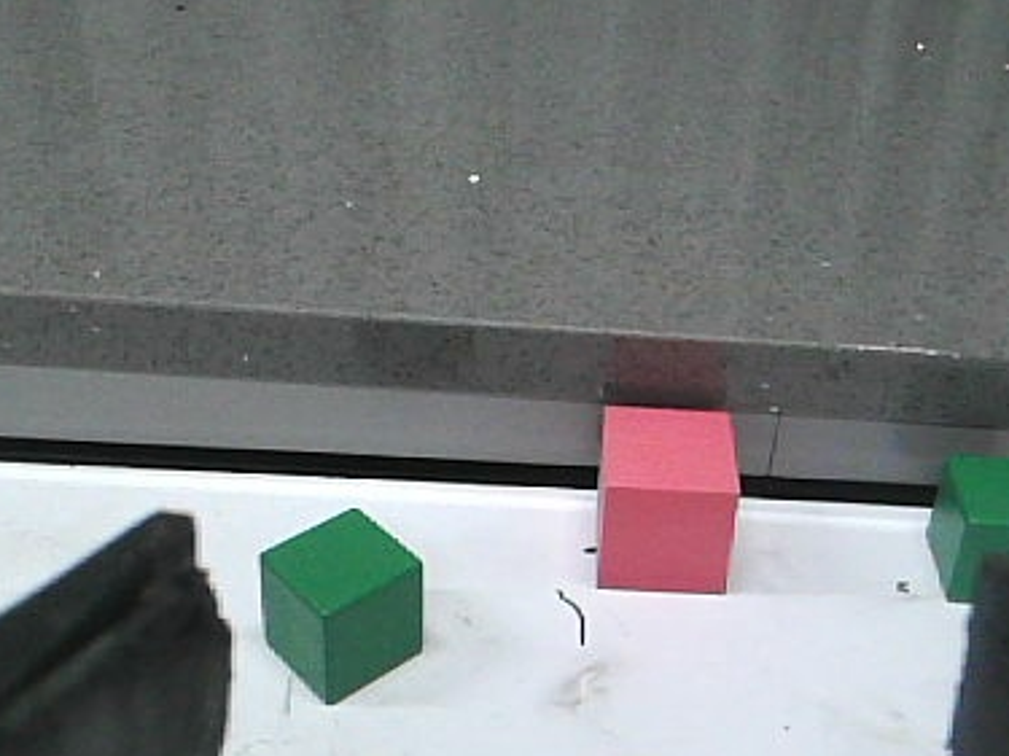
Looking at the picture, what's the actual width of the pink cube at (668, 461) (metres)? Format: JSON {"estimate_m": 0.058}
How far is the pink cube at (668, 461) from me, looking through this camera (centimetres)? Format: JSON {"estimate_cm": 58.5}
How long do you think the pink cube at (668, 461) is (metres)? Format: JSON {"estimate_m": 0.082}
